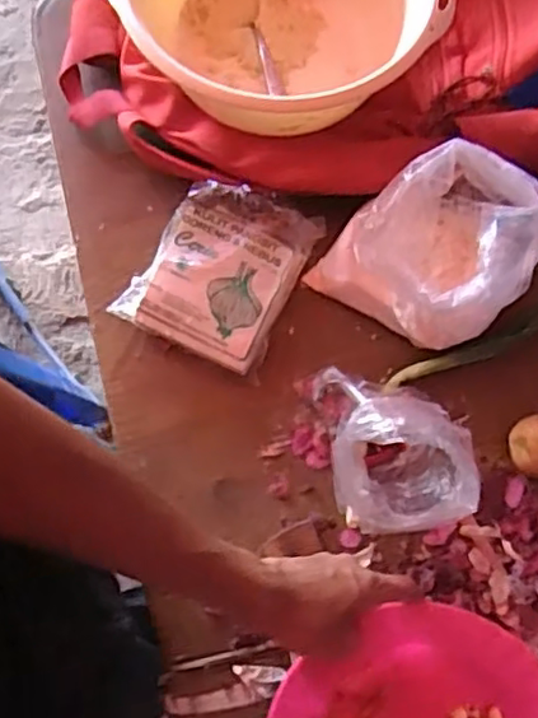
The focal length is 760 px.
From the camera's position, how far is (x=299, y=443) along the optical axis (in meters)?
0.63

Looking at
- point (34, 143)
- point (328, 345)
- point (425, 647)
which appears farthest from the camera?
point (34, 143)

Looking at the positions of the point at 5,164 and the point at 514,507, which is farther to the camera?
the point at 5,164

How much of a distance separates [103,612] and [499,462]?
329mm

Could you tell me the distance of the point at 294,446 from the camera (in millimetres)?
630

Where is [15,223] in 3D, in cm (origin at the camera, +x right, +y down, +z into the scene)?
(-49.6, -26.6, 148.9)

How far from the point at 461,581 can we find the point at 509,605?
1.57 inches

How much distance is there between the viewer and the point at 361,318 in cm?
64.2

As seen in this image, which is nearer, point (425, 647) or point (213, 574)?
point (213, 574)

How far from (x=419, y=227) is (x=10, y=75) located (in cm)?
123.6

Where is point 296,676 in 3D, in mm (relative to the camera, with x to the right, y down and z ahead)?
(20, 231, 572)

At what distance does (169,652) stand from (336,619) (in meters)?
0.18

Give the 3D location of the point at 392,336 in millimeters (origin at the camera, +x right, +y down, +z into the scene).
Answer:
(103, -19, 639)

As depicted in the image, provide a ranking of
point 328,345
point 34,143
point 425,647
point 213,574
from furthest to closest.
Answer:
point 34,143 → point 328,345 → point 425,647 → point 213,574

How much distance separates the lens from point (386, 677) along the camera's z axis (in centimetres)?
58.0

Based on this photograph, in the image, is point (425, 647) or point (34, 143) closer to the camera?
point (425, 647)

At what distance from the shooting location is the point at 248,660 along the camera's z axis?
1.996ft

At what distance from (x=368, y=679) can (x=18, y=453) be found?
356 mm

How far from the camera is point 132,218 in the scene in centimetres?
67.3

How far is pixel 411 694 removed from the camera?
580 mm

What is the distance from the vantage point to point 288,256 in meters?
0.62

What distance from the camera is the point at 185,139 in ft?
2.06

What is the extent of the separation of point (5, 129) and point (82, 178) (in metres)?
0.95
